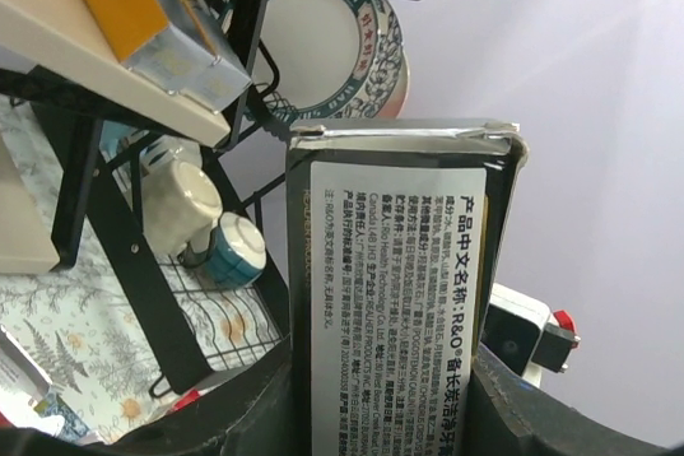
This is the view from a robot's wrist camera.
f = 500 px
Q1. What distance along the pointing axis separates the jaws from the fern-printed table cover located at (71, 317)?
A: 11cm
B: 19cm
A1. B

Q2. The fern-printed table cover sits on which side of the fingers, left or right?
A: right
B: left
A2. B

